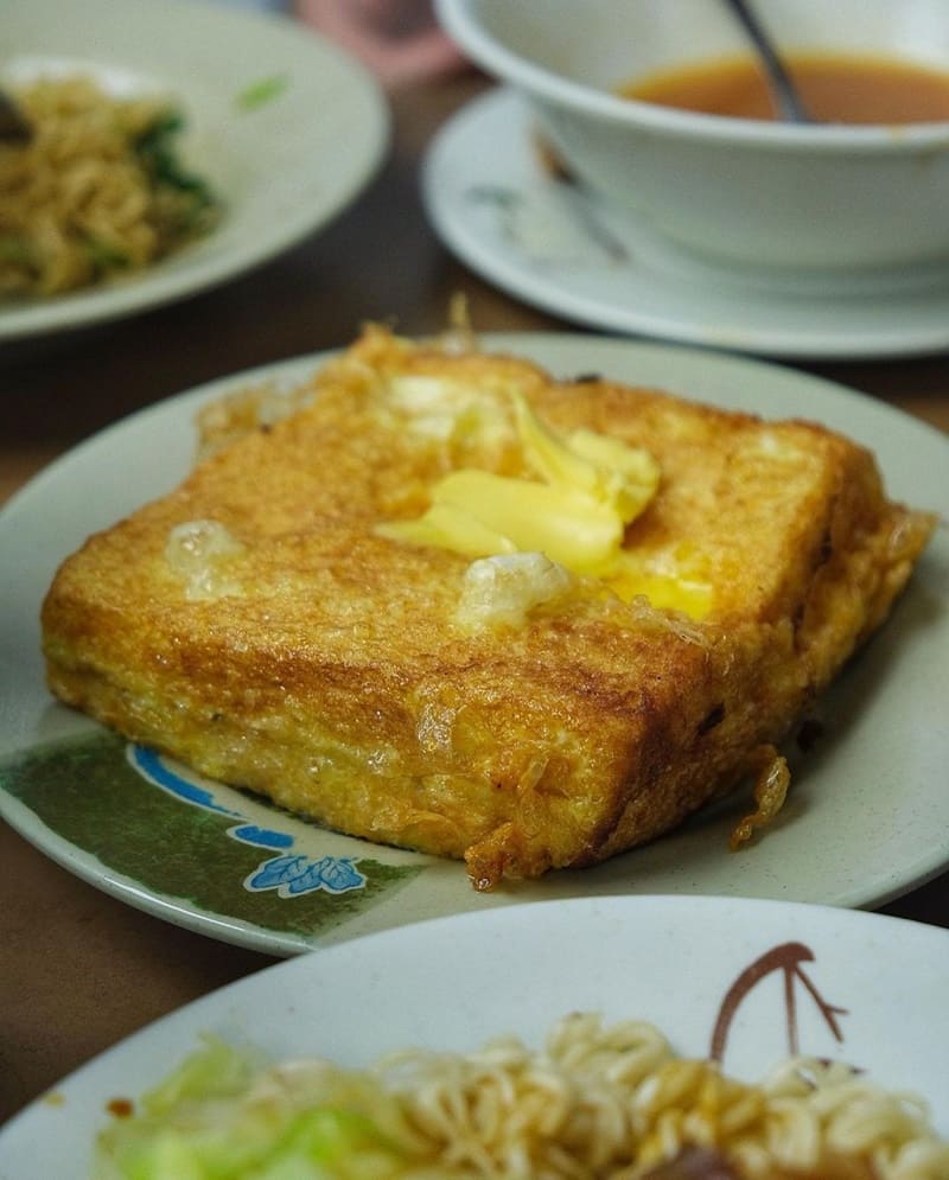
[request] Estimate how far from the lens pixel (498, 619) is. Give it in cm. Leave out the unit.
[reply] 37.4
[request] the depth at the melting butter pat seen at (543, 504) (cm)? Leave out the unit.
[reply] 40.1
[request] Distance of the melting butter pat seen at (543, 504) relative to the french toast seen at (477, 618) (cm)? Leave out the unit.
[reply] 3.3
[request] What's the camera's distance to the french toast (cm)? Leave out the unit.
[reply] 37.6
